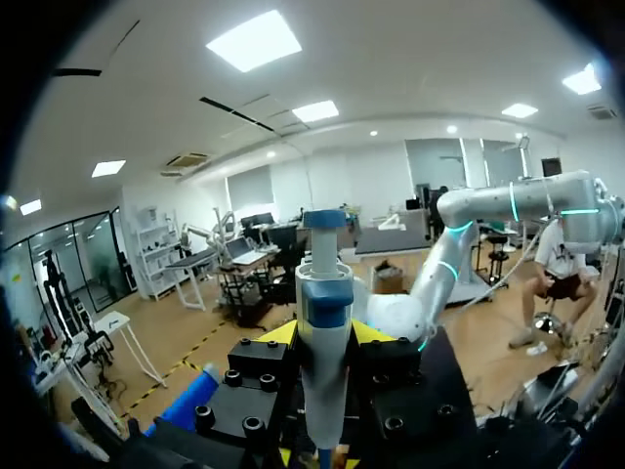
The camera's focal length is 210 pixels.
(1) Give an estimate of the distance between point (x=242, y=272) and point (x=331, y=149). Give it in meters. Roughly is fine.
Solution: 4.1
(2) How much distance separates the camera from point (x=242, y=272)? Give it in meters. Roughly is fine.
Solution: 1.9
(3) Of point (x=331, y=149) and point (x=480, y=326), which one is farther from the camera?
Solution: point (x=331, y=149)
